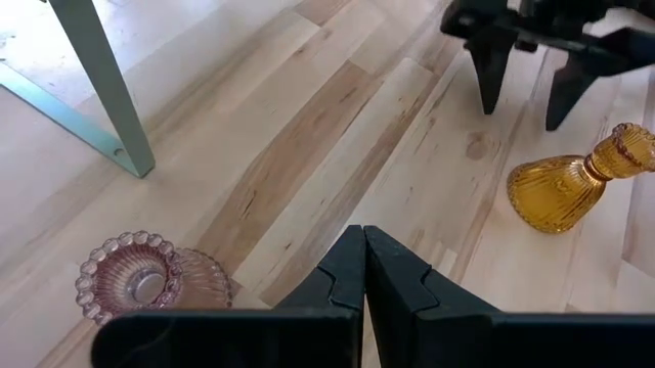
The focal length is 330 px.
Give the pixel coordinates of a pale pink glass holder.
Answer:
(148, 278)

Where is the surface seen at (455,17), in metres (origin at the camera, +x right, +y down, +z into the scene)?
(0.118, -0.160, 0.309)

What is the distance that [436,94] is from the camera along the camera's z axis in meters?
0.338

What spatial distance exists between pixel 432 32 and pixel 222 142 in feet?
0.900

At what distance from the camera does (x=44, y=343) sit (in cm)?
19.0

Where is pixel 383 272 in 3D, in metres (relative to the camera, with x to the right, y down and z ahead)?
(0.012, 0.019, 0.075)

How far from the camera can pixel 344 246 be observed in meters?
0.087

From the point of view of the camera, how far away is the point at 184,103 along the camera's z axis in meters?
0.275

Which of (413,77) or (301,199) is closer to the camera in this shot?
(301,199)

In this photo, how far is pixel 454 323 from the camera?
4.3cm

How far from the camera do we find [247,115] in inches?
11.14

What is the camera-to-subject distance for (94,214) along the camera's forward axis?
22.5cm

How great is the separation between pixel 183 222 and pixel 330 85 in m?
0.179

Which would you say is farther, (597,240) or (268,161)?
(597,240)

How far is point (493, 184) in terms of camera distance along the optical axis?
304 mm

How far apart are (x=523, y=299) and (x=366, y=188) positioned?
15.2cm

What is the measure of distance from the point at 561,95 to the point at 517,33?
3.25 inches

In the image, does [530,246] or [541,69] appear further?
[541,69]
